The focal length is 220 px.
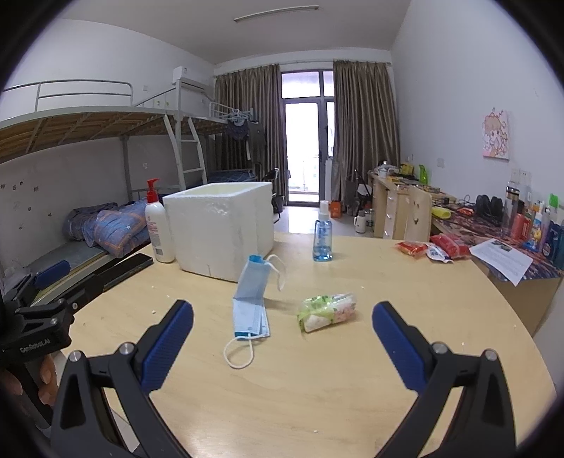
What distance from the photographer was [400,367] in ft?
0.226

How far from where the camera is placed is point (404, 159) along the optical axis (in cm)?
270.9

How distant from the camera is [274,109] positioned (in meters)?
3.246

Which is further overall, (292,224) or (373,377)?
(292,224)

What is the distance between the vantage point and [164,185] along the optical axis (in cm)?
272.6

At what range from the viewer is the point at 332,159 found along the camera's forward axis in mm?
3366

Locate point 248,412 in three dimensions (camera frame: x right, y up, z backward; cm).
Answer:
(-3.3, -16.8, -15.9)

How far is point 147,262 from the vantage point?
1.427ft

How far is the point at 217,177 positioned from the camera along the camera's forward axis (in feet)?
11.050

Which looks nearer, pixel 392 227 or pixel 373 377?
pixel 373 377

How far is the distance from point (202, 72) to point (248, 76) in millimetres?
883

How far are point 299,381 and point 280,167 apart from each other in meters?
3.697

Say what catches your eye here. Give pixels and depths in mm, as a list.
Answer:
- wooden table (317, 381): 195 mm
- white foam box (220, 227): 346 mm
- green tissue packet (326, 311): 266 mm
- blue spray bottle (323, 236): 436 mm
- folded blue face mask (251, 298): 327 mm

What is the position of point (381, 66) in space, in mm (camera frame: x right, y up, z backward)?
(1654, 2904, -2449)

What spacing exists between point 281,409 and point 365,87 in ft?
12.760

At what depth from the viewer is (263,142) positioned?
338.1cm

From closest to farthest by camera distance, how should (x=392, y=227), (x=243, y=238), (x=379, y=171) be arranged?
(x=243, y=238) → (x=392, y=227) → (x=379, y=171)

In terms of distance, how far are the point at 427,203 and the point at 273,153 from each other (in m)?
3.168
